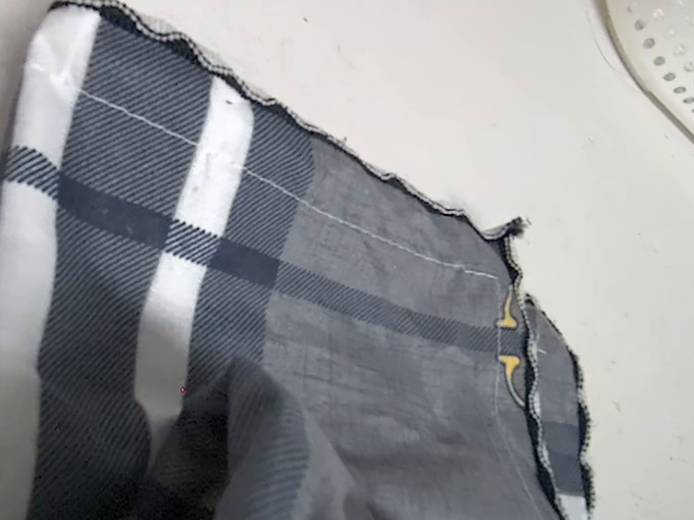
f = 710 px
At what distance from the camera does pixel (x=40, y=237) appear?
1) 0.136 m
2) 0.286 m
1
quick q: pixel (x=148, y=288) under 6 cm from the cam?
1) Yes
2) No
2
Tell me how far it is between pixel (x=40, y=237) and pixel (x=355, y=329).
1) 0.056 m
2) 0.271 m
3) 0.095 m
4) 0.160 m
3
